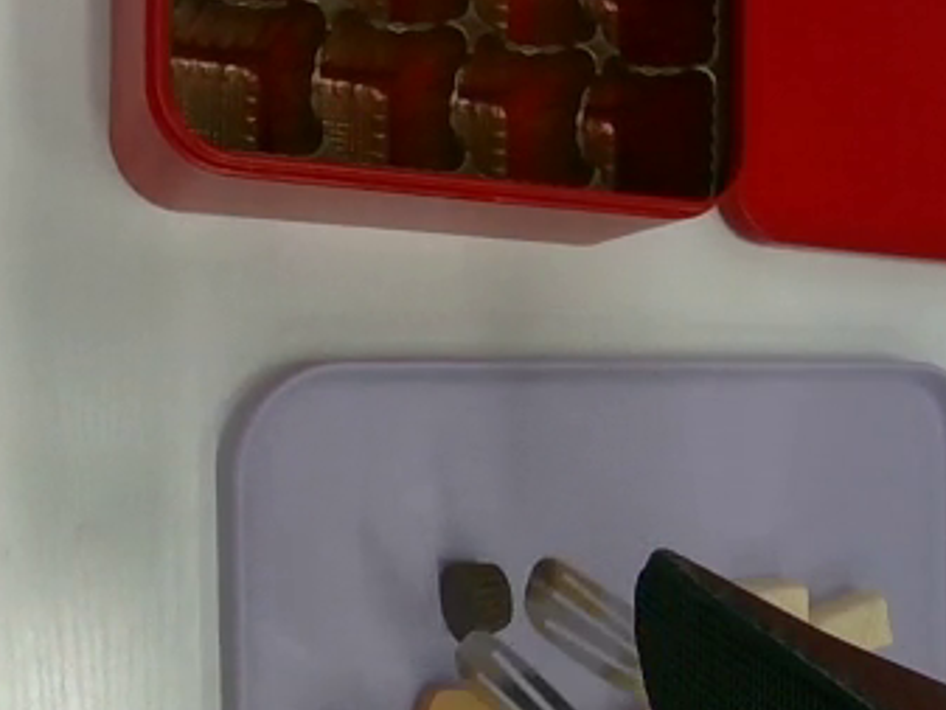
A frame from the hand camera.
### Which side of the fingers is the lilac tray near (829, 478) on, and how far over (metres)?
I'd say 0.198 metres right.

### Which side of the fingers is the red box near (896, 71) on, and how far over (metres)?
I'd say 0.230 metres right.

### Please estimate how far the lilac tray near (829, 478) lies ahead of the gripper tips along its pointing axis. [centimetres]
17.5 centimetres forward.

